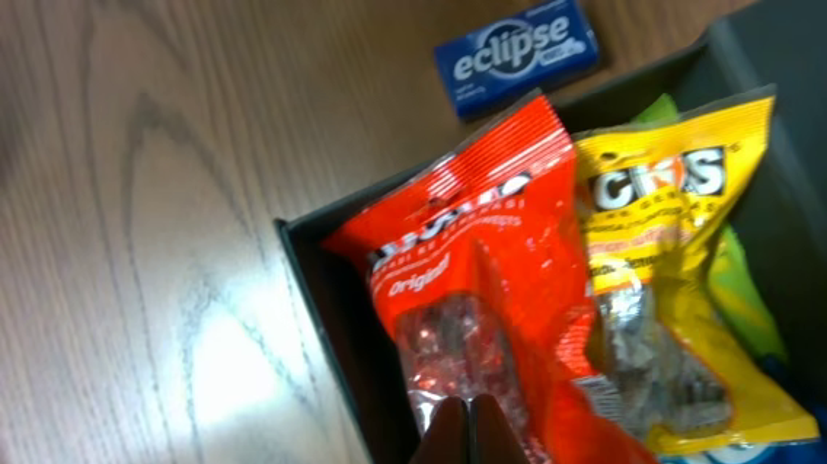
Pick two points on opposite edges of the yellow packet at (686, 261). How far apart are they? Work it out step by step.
Actual span ≈ 12.7 cm
Edges: (668, 123), (711, 447)
Span in the image = √((711 − 668)² + (447 − 123)²) = 327 px
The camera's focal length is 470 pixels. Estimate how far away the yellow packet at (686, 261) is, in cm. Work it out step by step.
Distance = focal length × actual span / span in the image = 470 × 12.7 / 327 = 18.3 cm
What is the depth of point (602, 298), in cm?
16.8
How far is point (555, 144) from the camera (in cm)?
16.8
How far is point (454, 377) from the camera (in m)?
0.161
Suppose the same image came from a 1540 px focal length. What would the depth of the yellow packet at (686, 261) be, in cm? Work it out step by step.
Distance = focal length × actual span / span in the image = 1540 × 12.7 / 327 = 59.8 cm
